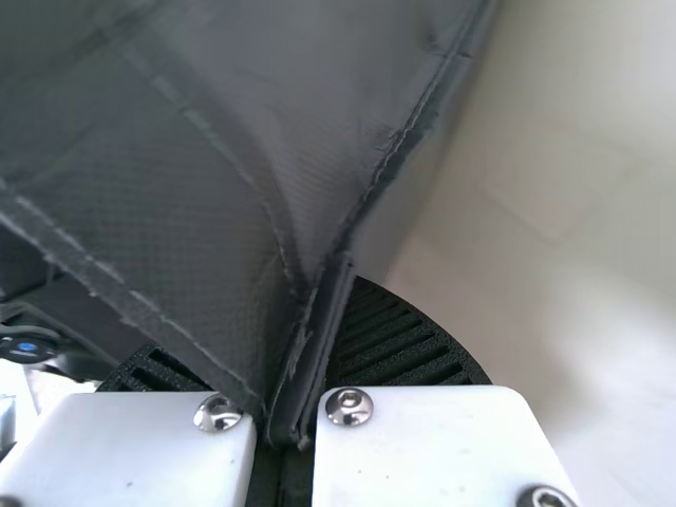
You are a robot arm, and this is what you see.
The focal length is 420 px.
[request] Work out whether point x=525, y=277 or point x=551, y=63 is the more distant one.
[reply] point x=551, y=63
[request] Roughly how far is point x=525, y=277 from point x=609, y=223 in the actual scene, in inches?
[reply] 1.7
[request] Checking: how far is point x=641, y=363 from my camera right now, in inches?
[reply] 6.3
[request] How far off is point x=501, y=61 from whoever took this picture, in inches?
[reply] 10.6
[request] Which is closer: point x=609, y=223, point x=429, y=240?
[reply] point x=609, y=223
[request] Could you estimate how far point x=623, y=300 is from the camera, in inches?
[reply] 6.8
